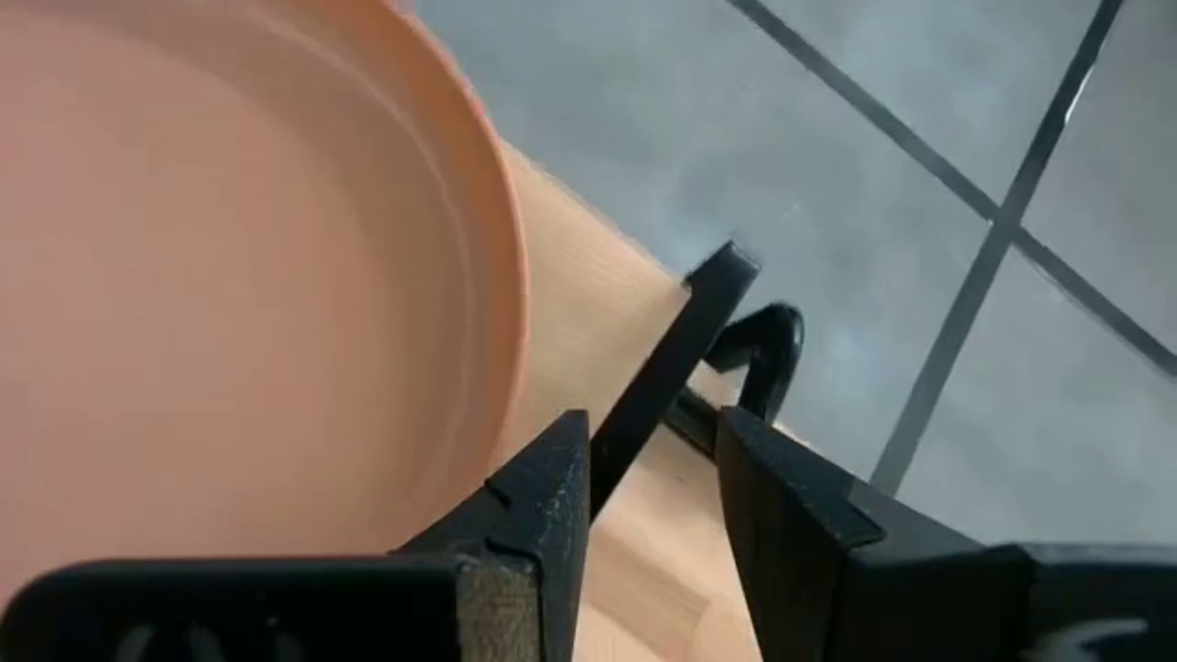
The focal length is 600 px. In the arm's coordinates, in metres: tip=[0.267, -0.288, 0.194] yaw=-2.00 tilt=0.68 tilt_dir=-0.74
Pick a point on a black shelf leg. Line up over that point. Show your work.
Black shelf leg: at (672, 359)
Where the gripper would land: (614, 448)
Offset right in the image: about 0.014 m
Offset up in the image: about 0.022 m
Image right, in the arm's axes = (cos(yaw), sin(yaw)) = (cos(-2.00), sin(-2.00)) = (-0.416, -0.909)
Image up, in the arm's axes = (-sin(yaw), cos(yaw)) = (0.909, -0.416)
Move = offset right * image right + offset up * image up = 0.014 * (-0.416, -0.909) + 0.022 * (0.909, -0.416) = (0.014, -0.022) m
New position = tip + move = (0.267, -0.288) + (0.014, -0.022) = (0.281, -0.310) m
Distance to move = sqrt(0.014^2 + (-0.022)^2) = 0.026 m
Already lined up (within 0.02 m)? 0.026 >= 0.02, so no
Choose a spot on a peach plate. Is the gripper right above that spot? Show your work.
Peach plate: at (221, 295)
Where the gripper would land: (614, 448)
Offset right in the image: about -0.095 m
Offset up in the image: about 0.037 m
Image right, in the arm's axes = (cos(yaw), sin(yaw)) = (cos(-2.00), sin(-2.00)) = (-0.416, -0.909)
Image up, in the arm's axes = (-sin(yaw), cos(yaw)) = (0.909, -0.416)
Move = offset right * image right + offset up * image up = -0.095 * (-0.416, -0.909) + 0.037 * (0.909, -0.416) = (0.073, 0.071) m
New position = tip + move = (0.267, -0.288) + (0.073, 0.071) = (0.340, -0.217) m
Distance to move = sqrt(0.073^2 + 0.071^2) = 0.102 m
Lined up (within 0.02 m)? 0.102 >= 0.02, so no
